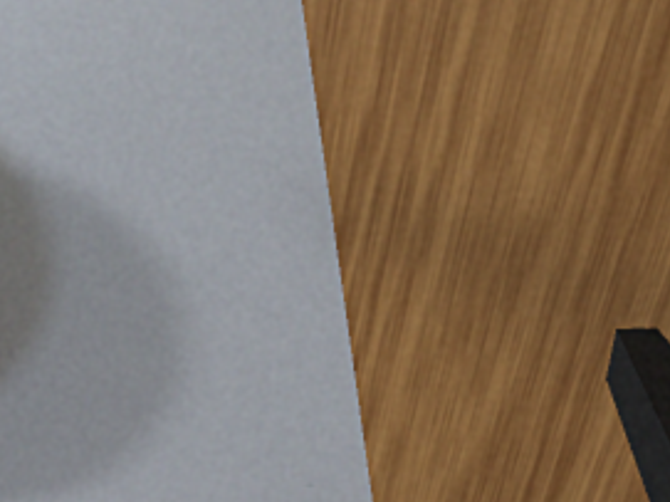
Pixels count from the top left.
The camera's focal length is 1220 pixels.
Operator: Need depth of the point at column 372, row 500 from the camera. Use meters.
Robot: Somewhere near 0.258 m.
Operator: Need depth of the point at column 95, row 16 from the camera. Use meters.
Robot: Somewhere near 0.186 m.
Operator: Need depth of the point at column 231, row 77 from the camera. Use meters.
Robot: Somewhere near 0.195 m.
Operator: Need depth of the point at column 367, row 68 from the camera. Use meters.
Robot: Somewhere near 0.197 m.
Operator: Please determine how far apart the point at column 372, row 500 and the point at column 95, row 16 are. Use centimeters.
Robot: I get 12.2 cm.
